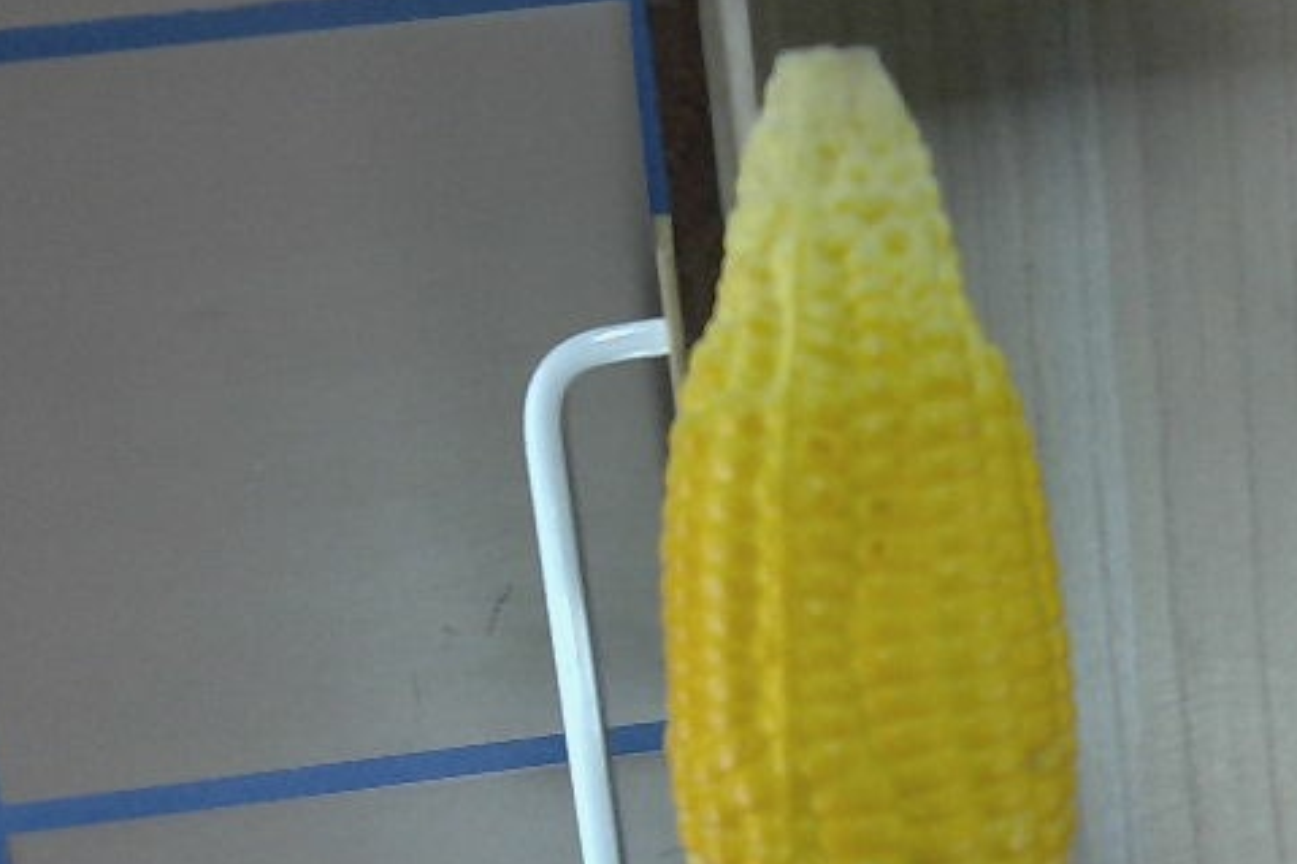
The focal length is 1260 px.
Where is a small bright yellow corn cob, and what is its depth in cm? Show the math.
Location: (867, 683)
Opposite edges: (667, 621), (1057, 607)
Size in pixels = sqrt((1057 - 667)^2 + (621 - 607)^2) = 390 px
Physical size: about 4.2 cm
Depth = focal length * physical size / size in pixels = 1260 * 4.2 / 390 = 13.6 cm
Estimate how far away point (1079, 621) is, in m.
0.275
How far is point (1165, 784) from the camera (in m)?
0.279
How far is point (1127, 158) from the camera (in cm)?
27.0
